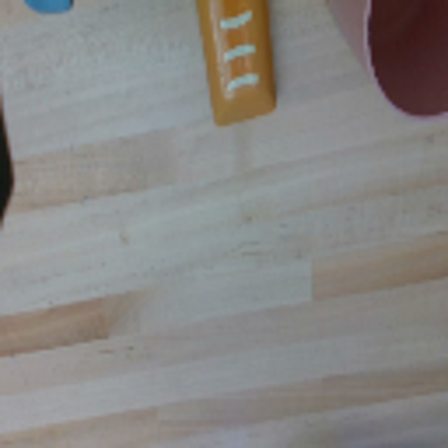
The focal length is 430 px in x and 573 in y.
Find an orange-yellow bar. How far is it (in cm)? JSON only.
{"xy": [239, 61], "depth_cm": 28.4}
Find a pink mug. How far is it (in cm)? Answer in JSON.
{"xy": [414, 54], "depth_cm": 26.9}
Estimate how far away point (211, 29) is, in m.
0.277
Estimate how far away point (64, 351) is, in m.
0.389
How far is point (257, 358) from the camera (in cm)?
39.6
